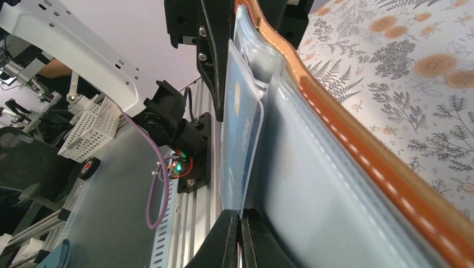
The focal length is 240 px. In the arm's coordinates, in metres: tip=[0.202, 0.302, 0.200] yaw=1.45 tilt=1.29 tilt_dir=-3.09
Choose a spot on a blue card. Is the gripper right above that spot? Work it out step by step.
Blue card: at (241, 128)
Where the gripper would land: below the image
Error right in the image ~ 0.014 m
Error up in the image ~ 0.024 m
Image right, in the arm's axes = (cos(yaw), sin(yaw)) = (cos(1.45), sin(1.45)) = (0.121, 0.993)
Image up, in the arm's axes = (-sin(yaw), cos(yaw)) = (-0.993, 0.121)
Move = error right * image right + error up * image up = 0.014 * (0.121, 0.993) + 0.024 * (-0.993, 0.121) = (-0.022, 0.017) m
New position = tip + move = (0.202, 0.302) + (-0.022, 0.017) = (0.180, 0.319) m
Distance to move = sqrt((-0.022)**2 + 0.017**2) = 0.028 m
Lined up (within 0.02 m)? 0.028 >= 0.02, so no
